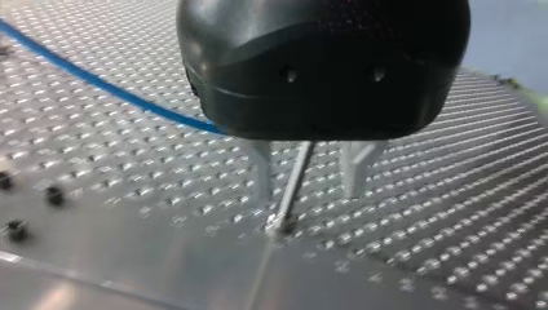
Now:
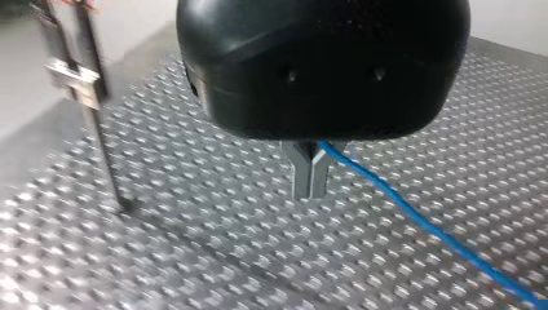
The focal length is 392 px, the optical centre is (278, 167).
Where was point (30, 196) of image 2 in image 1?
out of view
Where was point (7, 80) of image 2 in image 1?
out of view
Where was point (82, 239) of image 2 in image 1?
out of view
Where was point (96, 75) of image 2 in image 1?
out of view
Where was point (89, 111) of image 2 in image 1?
out of view
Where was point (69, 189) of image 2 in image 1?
out of view
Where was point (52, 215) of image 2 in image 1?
out of view
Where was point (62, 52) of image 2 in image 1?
out of view
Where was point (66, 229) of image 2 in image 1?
out of view
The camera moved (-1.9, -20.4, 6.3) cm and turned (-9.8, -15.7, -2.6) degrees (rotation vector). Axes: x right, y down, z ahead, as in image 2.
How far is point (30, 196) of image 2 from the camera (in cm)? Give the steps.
Match in image 1: out of view, so can't triangulate
Depth by eye: about 31.2 cm
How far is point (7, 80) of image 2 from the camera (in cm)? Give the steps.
Match in image 1: out of view, so can't triangulate
Depth by eye: about 44.6 cm
